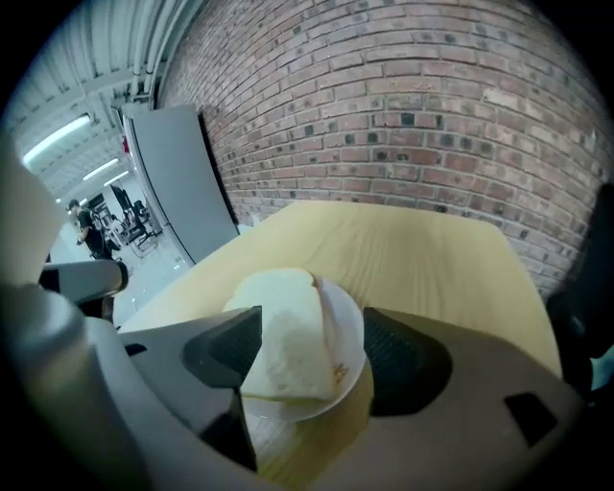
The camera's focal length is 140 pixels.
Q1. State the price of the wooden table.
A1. Can't tell from the photo.

Q2. If I'm looking through this camera, how far away is pixel (367, 207)?
A2. 383 mm

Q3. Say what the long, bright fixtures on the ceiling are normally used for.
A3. Lighting the room.

Q4. Is the small white plate seen at (354, 327) or is pixel (347, 196) the farther one from the camera?
A4. pixel (347, 196)

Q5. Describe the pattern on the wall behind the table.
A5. Rows of staggered bricks.

